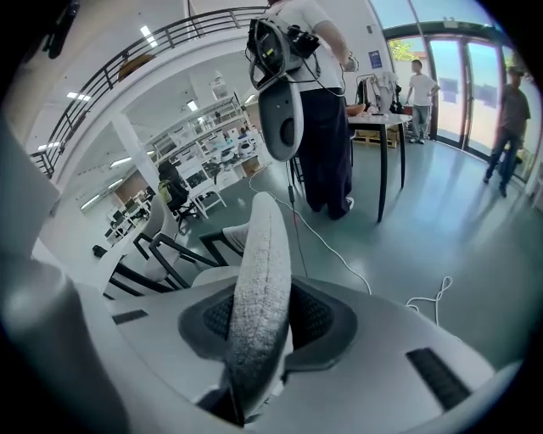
Operator: Could you tell me how far apart the point at 304,264 and the point at 201,161 really are?
Options: 3.93 metres | 2.44 metres
Robot: 2.44 metres
Operator: Tell me the distance between the point at 368,202 and the point at 243,153.
Options: 2.27 metres | 6.11 metres | 1.39 metres | 3.73 metres
Robot: 2.27 metres
Operator: Camera-to-point at 153,228 range?
Options: 0.48 metres | 1.47 metres | 0.28 metres | 0.84 metres
Robot: 0.84 metres
Operator: Length of the straight line joining the point at 234,188 and the point at 167,166?
Options: 0.80 metres | 1.32 metres | 0.48 metres | 2.18 metres
Robot: 1.32 metres
Operator: Say the depth of the point at 368,202.
Options: 3.85 metres | 1.03 metres | 7.42 metres | 1.99 metres
Robot: 1.03 metres
Operator: whether the point at 243,153 is farther from the viewer than the point at 304,264
Options: Yes | No
Robot: Yes
Operator: Give the depth of the point at 201,161 relative to the camera.
Options: 0.99 metres | 2.14 metres | 4.62 metres
Robot: 2.14 metres
Operator: How far back from the lens is the point at 167,166?
Options: 3.50 metres | 1.80 metres
Robot: 1.80 metres
